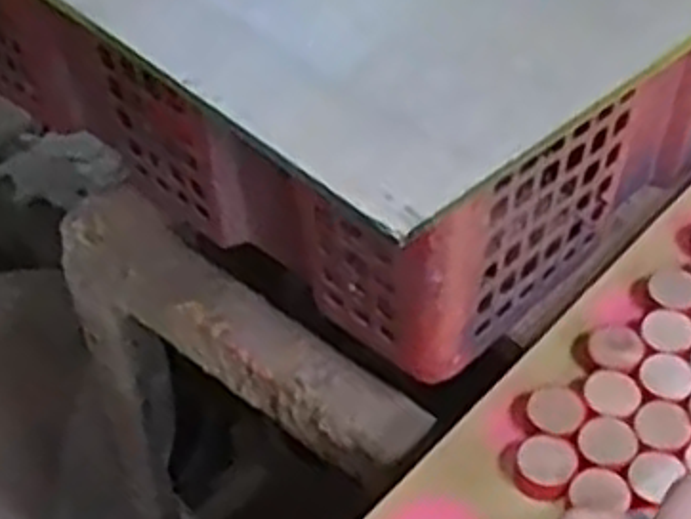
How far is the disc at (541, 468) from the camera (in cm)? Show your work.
Opposite edges: (544, 435), (544, 501)
True size ≈ 2.4 cm
Size in the image = 501 − 435 = 66 px
Focal length ≈ 1190 px
Depth = focal length × true size ÷ size in the image = 1190 × 2.4 ÷ 66 = 43.3 cm
